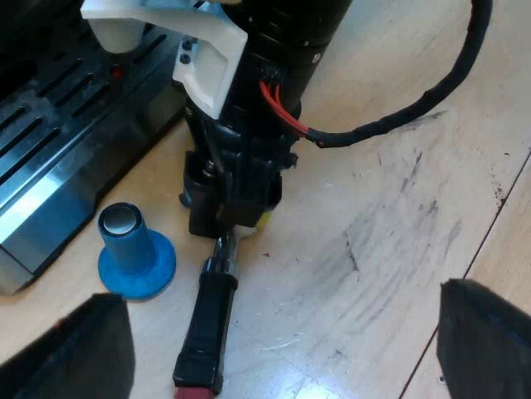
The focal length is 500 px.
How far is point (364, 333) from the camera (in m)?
0.34
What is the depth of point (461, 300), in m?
0.10
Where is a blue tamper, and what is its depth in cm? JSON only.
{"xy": [133, 253], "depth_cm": 30.3}
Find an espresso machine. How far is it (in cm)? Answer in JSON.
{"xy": [59, 158], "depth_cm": 32.2}
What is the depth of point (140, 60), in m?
0.36
